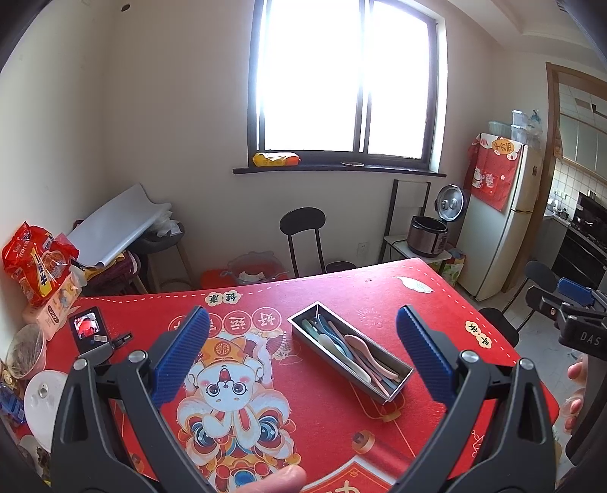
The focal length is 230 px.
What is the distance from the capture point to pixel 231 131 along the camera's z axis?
42.71 inches

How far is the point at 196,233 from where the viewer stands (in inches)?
49.41

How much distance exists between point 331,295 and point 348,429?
0.382m

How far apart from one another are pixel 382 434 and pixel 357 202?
136.5 cm

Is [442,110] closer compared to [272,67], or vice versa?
[272,67]

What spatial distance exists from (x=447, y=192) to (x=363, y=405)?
63.22 inches

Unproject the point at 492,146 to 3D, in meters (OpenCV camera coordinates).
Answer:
(1.490, -0.760, 1.265)

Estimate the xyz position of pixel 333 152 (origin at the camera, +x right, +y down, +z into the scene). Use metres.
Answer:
(0.191, -0.586, 1.416)

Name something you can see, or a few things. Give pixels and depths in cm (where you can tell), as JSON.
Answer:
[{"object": "red tablecloth", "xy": [342, 288], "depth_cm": 67.9}, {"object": "orange snack bag", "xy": [36, 262]}]

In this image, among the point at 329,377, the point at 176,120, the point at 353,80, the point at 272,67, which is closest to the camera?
the point at 329,377

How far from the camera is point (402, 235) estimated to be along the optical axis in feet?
5.634

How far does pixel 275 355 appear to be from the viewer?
1.520ft

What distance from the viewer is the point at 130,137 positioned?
2.953 feet

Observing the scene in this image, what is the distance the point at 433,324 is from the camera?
53.6cm

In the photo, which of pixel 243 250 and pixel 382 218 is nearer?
pixel 243 250

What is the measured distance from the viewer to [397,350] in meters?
0.473

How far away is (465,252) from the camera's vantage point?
1.730m

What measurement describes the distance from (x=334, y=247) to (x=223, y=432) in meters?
1.406
